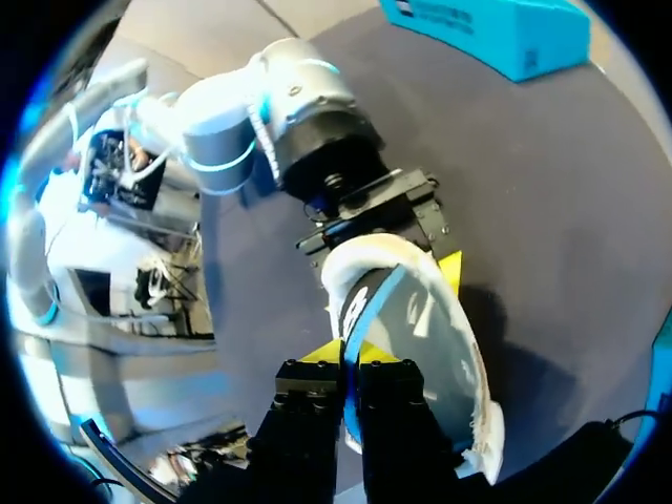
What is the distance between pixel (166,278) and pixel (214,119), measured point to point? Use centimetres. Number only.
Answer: 207.6
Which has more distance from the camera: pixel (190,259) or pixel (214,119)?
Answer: pixel (190,259)
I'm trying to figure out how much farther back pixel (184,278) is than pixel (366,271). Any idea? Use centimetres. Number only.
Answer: 178.2
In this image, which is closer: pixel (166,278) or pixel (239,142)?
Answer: pixel (239,142)
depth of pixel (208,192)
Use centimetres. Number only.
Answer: 27.8
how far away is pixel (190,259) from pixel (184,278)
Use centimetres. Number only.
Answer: 22.2
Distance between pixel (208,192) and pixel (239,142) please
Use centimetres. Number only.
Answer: 11.1
